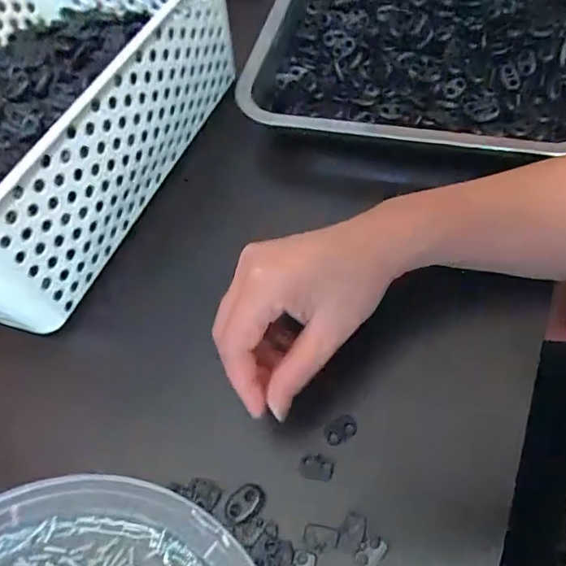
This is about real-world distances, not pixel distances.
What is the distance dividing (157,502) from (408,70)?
0.37 meters

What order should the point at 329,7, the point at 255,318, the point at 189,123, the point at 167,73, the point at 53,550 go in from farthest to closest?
the point at 329,7, the point at 189,123, the point at 167,73, the point at 53,550, the point at 255,318

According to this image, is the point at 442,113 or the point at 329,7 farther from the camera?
the point at 329,7

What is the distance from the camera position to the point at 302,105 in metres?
0.43

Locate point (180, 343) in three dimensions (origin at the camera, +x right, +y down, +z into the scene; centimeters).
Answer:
(-9.5, 5.8, 52.1)

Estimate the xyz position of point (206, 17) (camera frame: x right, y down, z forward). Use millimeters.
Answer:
(-53, -191, 394)

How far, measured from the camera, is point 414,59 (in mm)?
438

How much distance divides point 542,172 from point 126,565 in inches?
13.07

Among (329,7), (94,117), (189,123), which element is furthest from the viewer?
(329,7)

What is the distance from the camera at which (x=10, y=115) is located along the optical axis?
0.40 metres

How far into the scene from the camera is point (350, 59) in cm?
44.7

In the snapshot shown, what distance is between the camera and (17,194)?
30.0 cm

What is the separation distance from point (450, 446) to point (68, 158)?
0.31 m

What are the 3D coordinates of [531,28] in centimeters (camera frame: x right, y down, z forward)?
(20.4, -20.8, 41.4)

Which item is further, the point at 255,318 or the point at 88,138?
the point at 88,138

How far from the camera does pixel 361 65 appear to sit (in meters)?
0.45

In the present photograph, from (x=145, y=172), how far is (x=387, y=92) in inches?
8.08

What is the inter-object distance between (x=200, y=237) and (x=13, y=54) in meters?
0.20

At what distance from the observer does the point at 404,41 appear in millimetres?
440

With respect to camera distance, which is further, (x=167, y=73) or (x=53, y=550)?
(x=167, y=73)

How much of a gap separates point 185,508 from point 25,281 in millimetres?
159

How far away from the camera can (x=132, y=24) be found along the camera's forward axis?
1.475ft

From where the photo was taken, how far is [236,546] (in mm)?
270
